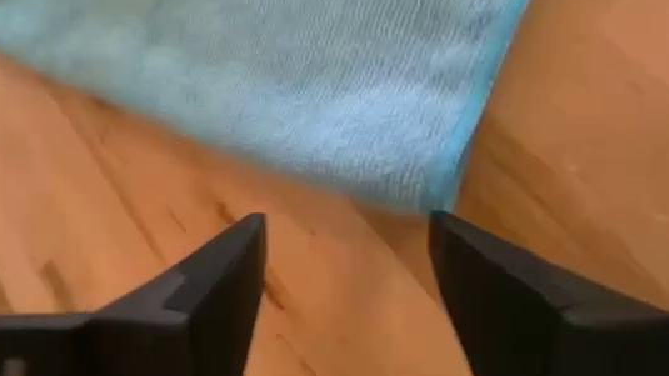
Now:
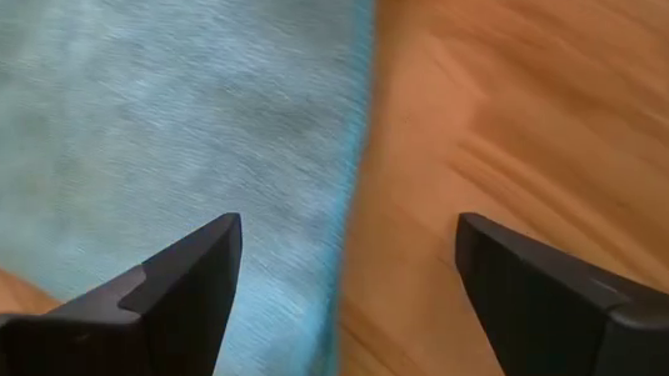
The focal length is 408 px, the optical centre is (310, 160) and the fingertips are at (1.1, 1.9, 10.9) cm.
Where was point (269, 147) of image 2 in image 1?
out of view
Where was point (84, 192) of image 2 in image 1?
[189, 2]
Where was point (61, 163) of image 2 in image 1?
out of view
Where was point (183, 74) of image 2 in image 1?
out of view
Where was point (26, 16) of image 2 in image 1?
out of view
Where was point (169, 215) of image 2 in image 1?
[292, 23]
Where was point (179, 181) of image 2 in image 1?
out of view
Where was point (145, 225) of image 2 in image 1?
[260, 35]
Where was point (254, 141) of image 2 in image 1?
out of view
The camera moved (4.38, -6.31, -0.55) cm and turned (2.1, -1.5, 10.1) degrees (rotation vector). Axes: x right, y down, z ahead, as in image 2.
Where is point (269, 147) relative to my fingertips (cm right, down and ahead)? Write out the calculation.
Same point in image 1: out of view, so can't triangulate
Estimated depth ≈ 13.2 cm
Right of the camera = (x - centre x) * depth / focal length = (269 - 310) * 13.2 / 408 = -1.3 cm
Down from the camera = (y - centre y) * depth / focal length = (147 - 160) * 13.2 / 408 = -0.4 cm
Offset = (right, down, depth) - fingertips = (-1.3, -0.4, 13.2) - (1.1, 1.9, 10.9) = (-2.4, -2.3, 2.3) cm
Between the fingers? no
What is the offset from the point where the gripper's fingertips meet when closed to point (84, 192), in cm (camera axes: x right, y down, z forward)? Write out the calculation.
Same point in image 1: (189, 2)
Lens distortion: small
Without the rotation = (189, 2) rotated by (-2.1, 1.5, -10.1) degrees = (178, 42)
Parallax in y = 42 - 192 = -150 px
Pixels from centre = 42 - 160 = -118 px
Depth = (focal length * move down - pixels from centre * move ahead) / parallax = (408 * (-6.31) - (-118) * (-0.55)) / (-150) = (-2574.48 - 64.9) / (-150) = -2639.38 / (-150) = 17.6 cm
Right of the camera = (x - centre x) * depth / focal length = (84 - 310) * 17.6 / 408 = -9.7 cm
Down from the camera = (y - centre y) * depth / focal length = (192 - 160) * 17.6 / 408 = 1.4 cm
Offset = (right, down, depth) - fingertips = (-9.7, 1.4, 17.6) - (1.1, 1.9, 10.9) = (-10.8, -0.5, 6.7) cm
Between the fingers? no
